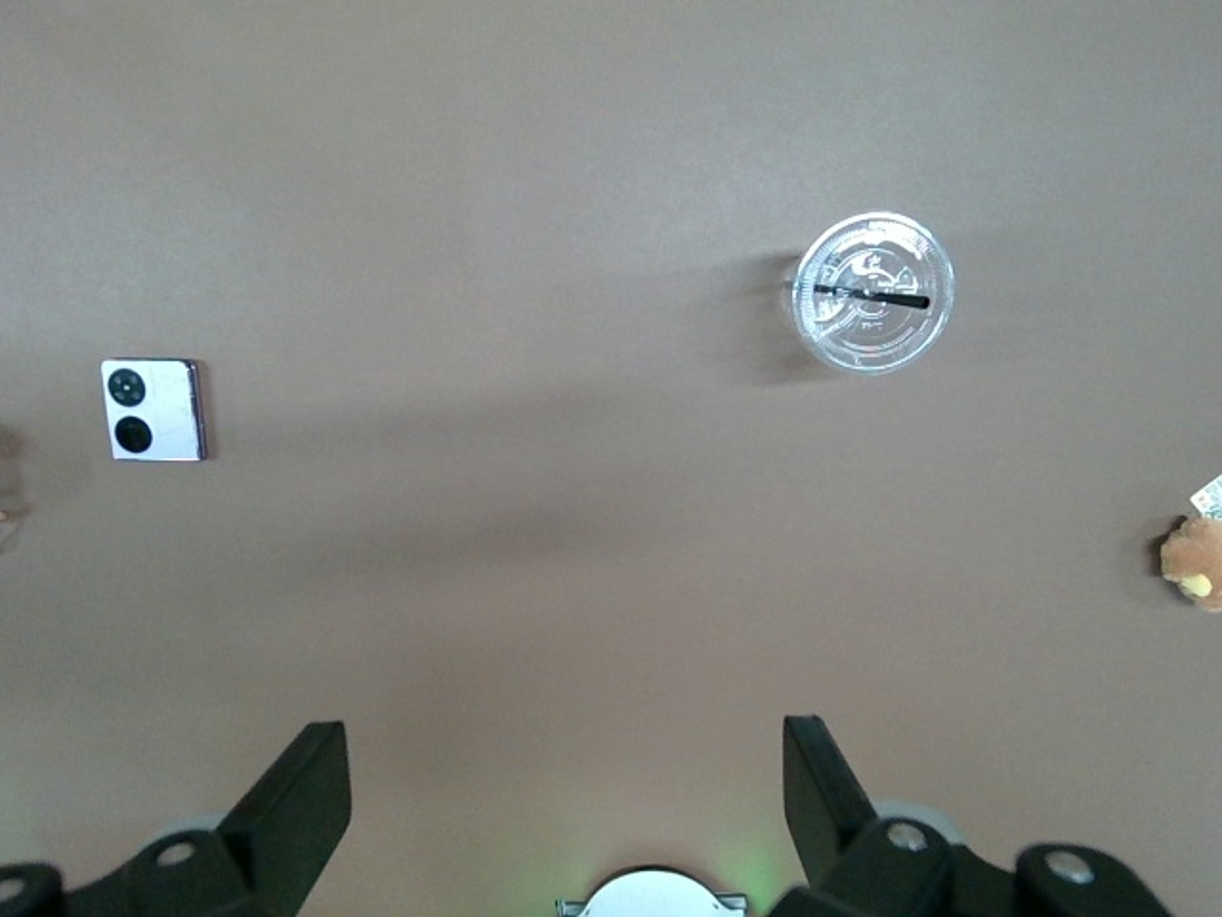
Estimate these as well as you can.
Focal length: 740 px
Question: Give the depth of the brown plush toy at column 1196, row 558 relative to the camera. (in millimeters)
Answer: 589mm

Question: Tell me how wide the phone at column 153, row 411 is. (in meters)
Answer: 0.080m

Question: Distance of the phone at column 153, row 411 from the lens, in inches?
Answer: 24.1in

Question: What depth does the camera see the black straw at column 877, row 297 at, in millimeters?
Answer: 444mm

